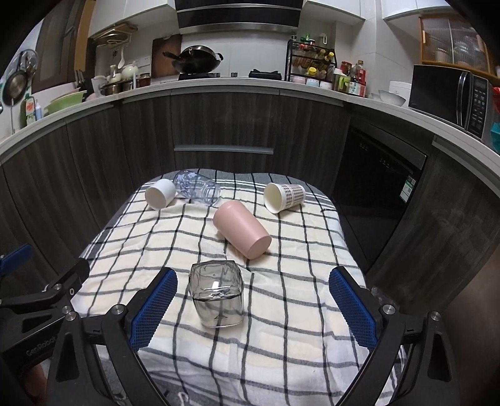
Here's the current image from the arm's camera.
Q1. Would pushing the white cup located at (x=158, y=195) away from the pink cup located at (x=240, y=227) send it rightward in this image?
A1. No.

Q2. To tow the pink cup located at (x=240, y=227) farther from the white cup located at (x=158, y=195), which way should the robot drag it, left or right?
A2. Right.

